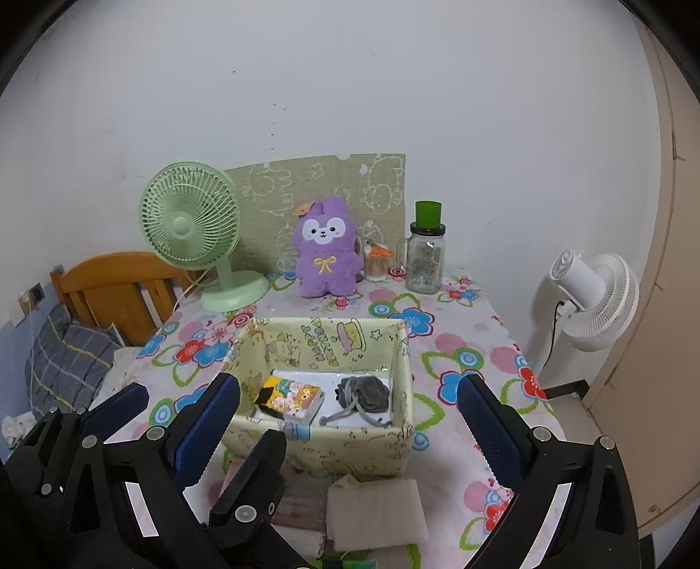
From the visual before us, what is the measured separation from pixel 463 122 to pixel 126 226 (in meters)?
0.99

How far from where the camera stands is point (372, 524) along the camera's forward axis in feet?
0.58

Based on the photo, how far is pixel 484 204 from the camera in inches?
22.88

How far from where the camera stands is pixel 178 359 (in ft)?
1.34

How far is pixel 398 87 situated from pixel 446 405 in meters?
0.62

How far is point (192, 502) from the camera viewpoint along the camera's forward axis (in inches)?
7.78

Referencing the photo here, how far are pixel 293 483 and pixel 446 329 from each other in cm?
34.0

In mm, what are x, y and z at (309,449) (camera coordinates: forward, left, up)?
(210, 34, -132)

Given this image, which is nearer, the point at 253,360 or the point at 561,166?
the point at 253,360

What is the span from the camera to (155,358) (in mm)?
409

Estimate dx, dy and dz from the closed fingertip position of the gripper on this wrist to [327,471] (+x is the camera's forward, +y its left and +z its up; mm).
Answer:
(107, 22, -140)

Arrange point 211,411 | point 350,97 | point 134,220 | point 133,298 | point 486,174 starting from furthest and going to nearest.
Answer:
point 133,298, point 134,220, point 486,174, point 350,97, point 211,411

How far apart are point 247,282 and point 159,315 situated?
436mm

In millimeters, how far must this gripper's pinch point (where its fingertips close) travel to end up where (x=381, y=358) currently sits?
212

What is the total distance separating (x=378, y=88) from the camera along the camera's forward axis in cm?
45.6

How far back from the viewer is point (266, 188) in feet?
1.92

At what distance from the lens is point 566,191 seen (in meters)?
0.53

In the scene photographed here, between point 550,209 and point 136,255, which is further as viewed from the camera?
point 136,255

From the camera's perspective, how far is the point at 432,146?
52.2 cm

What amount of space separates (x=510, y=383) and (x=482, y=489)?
0.17 m

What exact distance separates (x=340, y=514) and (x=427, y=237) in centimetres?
46.5

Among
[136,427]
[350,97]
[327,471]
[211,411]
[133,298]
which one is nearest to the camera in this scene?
[211,411]

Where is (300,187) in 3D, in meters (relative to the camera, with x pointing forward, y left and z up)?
(0.584, 0.111, 0.261)

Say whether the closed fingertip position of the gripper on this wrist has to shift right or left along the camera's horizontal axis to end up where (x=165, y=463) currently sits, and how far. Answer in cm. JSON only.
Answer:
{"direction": "left", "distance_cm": 5.4}

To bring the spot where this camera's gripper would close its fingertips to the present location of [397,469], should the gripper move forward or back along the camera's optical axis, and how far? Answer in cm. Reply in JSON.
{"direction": "forward", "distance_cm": 9.4}

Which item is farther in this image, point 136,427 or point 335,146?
point 335,146

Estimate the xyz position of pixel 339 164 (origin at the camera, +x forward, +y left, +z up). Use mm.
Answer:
(555, 18, 305)
